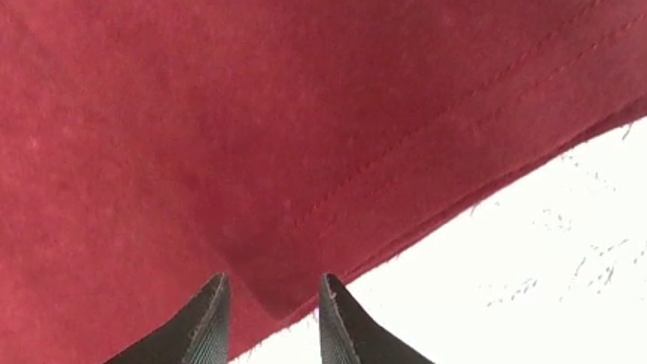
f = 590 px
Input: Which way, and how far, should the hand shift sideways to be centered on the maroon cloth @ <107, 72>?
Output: Around 1.7 in left.
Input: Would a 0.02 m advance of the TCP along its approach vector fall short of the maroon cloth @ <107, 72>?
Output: yes
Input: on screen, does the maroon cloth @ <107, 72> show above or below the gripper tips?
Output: In the picture, the maroon cloth @ <107, 72> is above the gripper tips.
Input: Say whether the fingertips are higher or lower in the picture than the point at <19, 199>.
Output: The fingertips are lower in the picture.
